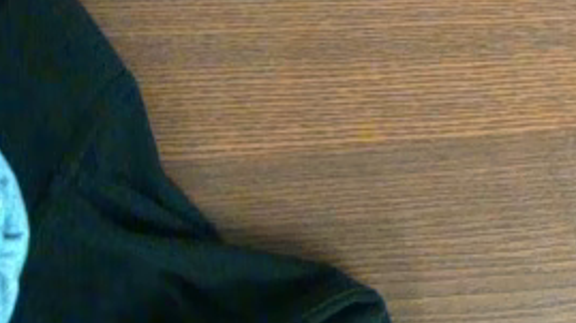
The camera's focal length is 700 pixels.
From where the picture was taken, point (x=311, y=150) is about 30.7 cm away.
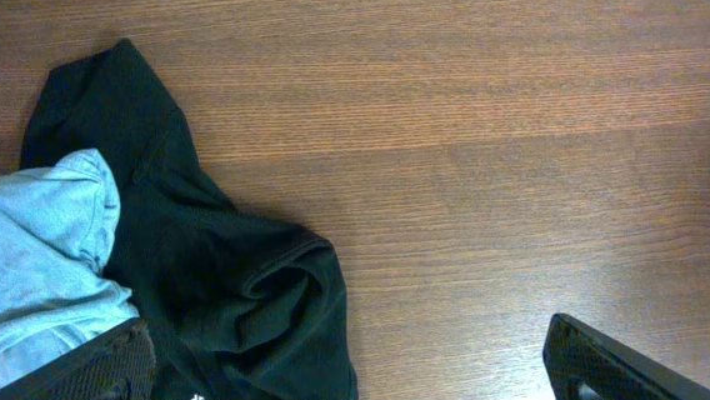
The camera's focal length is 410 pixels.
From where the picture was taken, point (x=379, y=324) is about 29.6 cm away.
